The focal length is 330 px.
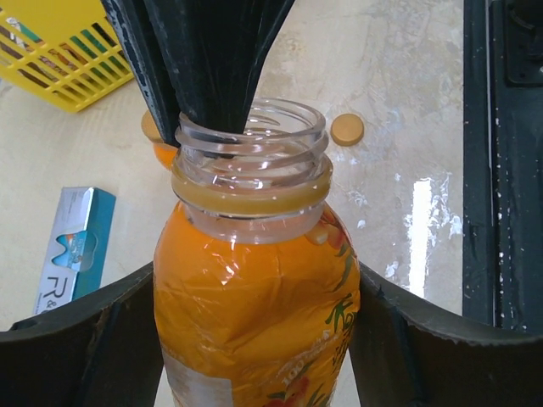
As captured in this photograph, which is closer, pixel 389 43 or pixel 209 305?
pixel 209 305

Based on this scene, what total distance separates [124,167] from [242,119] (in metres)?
0.416

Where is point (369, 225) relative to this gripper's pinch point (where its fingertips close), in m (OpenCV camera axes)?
(0.113, -0.003, 0.226)

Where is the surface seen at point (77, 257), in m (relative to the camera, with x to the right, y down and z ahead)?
(-0.232, 0.060, 0.382)

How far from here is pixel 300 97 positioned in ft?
1.426

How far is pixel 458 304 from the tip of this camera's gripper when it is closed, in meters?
0.281

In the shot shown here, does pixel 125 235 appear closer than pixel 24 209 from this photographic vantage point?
Yes

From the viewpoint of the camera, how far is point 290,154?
74 millimetres

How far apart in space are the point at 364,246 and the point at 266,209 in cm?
31.4

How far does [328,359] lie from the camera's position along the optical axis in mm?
102

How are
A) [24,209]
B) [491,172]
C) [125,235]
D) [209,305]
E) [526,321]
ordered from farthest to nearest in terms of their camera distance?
[24,209], [125,235], [491,172], [526,321], [209,305]

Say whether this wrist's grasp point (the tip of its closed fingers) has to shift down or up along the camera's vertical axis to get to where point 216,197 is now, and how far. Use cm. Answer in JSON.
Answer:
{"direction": "up", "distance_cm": 2.6}

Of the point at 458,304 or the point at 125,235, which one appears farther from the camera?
the point at 125,235

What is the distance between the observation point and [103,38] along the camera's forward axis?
402 mm

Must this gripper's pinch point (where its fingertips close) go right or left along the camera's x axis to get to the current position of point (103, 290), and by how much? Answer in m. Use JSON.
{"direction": "left", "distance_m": 0.044}

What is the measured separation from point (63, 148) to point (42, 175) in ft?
0.153

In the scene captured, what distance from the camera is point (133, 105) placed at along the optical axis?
1.564 ft

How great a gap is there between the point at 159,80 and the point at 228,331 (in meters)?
0.060

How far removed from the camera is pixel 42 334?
0.065 m

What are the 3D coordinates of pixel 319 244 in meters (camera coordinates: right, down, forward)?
(0.011, 0.010, 0.083)

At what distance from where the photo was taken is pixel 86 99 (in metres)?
0.470

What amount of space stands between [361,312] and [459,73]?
410 mm

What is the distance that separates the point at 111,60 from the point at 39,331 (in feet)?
1.514

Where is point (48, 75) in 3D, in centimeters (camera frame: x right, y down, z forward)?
(-28.7, -16.5, 41.1)

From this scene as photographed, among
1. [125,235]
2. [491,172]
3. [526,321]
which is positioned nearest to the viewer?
[526,321]

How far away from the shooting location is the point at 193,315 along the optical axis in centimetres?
8.1

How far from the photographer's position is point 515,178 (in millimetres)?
357
